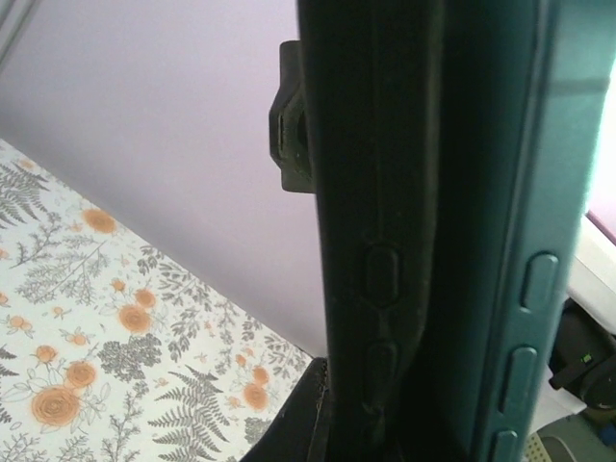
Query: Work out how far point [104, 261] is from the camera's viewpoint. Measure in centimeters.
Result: Roughly 59.2cm from the viewpoint.
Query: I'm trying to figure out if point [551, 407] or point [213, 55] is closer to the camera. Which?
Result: Point [551, 407] is closer.
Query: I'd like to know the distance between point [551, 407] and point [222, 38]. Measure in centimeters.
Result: 61.7cm or so.
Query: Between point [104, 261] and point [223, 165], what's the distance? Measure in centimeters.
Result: Close to 22.3cm.
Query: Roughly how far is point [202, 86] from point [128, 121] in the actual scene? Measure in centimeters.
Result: About 13.1cm, straight-line.
